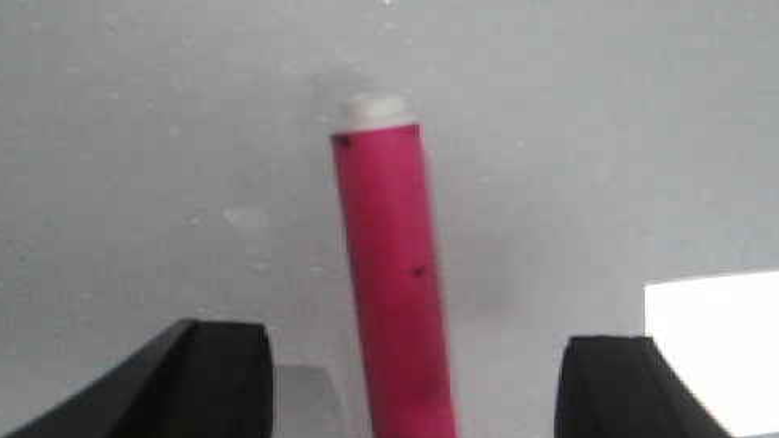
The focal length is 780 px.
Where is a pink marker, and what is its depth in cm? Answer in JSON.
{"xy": [377, 144], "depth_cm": 12.9}
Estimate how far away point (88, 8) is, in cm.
14.0
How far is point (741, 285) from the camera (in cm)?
15.0
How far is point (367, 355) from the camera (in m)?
0.137
